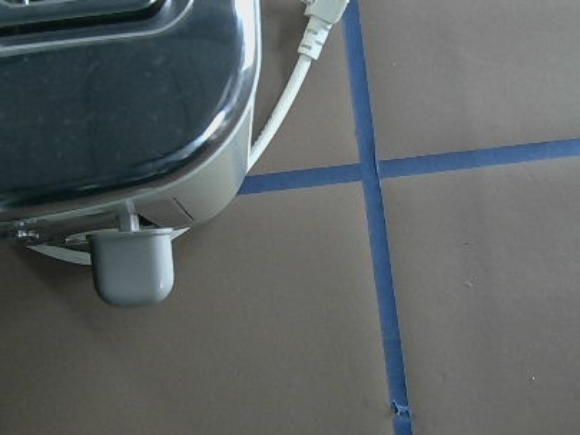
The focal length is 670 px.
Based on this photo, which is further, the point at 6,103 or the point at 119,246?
the point at 119,246

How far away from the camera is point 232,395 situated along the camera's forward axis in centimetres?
35.2

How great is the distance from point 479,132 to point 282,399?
0.183m

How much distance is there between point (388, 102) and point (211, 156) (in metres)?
0.204

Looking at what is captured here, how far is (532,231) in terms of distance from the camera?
372 millimetres

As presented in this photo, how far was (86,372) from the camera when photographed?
348mm

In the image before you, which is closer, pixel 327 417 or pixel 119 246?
pixel 119 246

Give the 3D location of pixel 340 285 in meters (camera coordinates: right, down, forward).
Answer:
(0.027, 0.037, 0.362)

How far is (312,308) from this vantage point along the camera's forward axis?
0.360 m

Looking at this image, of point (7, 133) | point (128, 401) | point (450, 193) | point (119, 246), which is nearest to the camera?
point (7, 133)

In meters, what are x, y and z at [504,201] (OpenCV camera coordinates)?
(0.119, -0.009, 0.372)

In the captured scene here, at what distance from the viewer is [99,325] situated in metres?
0.350

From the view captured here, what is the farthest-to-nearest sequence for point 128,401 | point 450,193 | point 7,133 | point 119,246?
point 450,193 → point 128,401 → point 119,246 → point 7,133

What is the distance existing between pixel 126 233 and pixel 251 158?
14.5 cm

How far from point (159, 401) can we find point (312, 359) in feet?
0.278

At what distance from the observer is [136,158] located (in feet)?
0.590

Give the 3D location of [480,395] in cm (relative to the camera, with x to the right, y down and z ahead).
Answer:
(10.5, 9.8, 36.2)

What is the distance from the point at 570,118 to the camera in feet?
1.243

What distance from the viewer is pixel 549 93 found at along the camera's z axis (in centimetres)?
37.9

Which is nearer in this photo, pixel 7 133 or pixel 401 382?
pixel 7 133

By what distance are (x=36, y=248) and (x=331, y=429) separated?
0.604 ft

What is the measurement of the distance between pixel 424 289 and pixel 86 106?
237mm

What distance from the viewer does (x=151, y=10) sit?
0.183 meters
